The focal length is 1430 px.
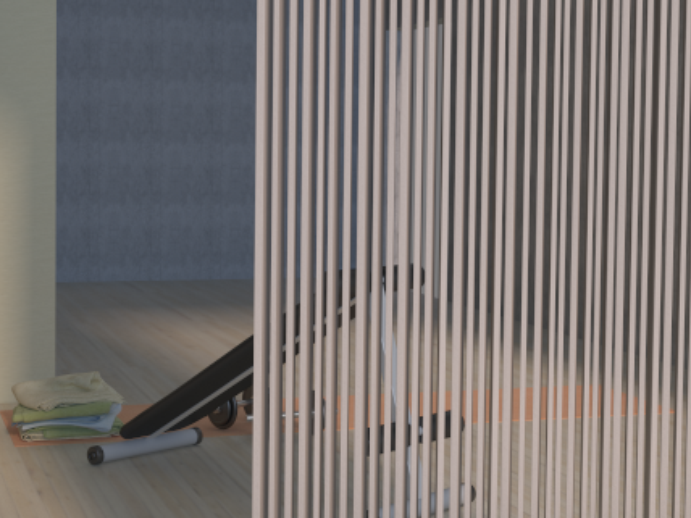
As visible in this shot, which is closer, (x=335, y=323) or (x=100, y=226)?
(x=335, y=323)

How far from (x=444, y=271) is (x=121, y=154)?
348 inches

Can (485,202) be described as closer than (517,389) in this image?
Yes

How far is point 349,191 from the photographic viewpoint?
283cm

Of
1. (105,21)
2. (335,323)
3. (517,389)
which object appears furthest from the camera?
(105,21)

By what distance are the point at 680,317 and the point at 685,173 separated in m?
0.31

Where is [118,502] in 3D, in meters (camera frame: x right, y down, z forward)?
(-0.71, 0.76, 4.49)

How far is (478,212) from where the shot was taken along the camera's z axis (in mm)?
9827

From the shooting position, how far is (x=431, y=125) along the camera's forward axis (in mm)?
2873

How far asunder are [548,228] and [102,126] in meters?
4.20

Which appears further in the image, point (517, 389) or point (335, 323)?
point (517, 389)

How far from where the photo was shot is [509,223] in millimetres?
2945

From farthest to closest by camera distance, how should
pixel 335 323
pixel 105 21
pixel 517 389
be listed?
pixel 105 21, pixel 517 389, pixel 335 323

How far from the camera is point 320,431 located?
9.40 ft

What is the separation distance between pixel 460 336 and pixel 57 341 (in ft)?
17.8

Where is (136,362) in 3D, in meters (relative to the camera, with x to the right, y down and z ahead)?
(-1.07, 0.53, 7.33)

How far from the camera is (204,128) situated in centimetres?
1166

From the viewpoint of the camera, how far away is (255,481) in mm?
2820

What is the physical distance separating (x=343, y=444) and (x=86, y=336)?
5593 millimetres

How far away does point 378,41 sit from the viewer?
282 cm

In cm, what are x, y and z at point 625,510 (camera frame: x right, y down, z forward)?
(60, 54, 308)

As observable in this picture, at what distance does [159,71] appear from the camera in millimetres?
11507

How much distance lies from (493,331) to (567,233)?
5709 millimetres
